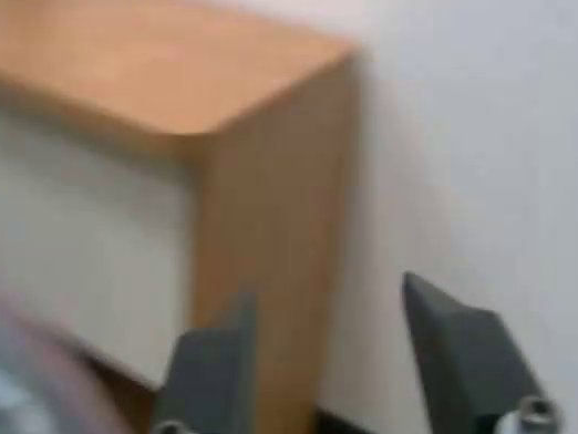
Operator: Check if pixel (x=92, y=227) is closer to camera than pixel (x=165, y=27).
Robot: yes
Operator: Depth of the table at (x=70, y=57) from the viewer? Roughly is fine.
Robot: 43 centimeters.
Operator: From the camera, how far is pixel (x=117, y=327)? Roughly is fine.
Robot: Roughly 42 centimeters.
